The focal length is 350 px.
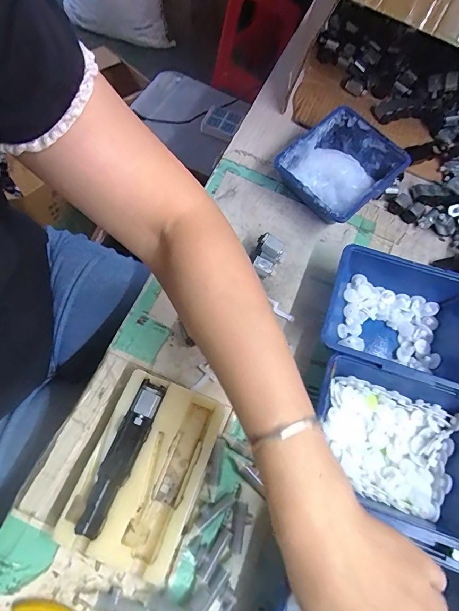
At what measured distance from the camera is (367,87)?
516 millimetres

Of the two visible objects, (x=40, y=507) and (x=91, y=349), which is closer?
(x=40, y=507)

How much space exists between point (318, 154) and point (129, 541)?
442 millimetres

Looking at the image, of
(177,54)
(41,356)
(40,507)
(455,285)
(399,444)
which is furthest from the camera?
(177,54)

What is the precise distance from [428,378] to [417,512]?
4.33 inches

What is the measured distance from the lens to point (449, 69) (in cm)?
49.0

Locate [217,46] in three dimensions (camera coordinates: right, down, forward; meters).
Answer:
(-0.044, -0.960, 1.315)

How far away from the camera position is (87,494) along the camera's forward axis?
0.278 m

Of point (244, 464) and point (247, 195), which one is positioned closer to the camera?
point (244, 464)

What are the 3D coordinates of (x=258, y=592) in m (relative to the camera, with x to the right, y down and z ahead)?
(0.023, 0.228, 0.281)

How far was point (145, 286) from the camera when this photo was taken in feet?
1.200

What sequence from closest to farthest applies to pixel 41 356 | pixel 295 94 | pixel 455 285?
pixel 455 285
pixel 41 356
pixel 295 94

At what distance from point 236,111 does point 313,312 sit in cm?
81.9

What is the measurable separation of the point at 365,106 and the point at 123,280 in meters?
0.440

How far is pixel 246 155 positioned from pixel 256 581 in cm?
45.0

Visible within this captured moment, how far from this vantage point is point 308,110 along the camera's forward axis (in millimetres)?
510

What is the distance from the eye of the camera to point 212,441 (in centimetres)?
30.2

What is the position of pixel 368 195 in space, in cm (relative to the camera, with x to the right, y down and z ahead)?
(16.0, -12.6, 40.6)

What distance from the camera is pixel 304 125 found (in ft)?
1.591

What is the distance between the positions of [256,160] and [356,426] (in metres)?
0.337

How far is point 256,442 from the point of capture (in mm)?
209

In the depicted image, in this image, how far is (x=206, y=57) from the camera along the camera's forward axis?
4.522ft

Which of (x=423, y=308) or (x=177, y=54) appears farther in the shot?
(x=177, y=54)
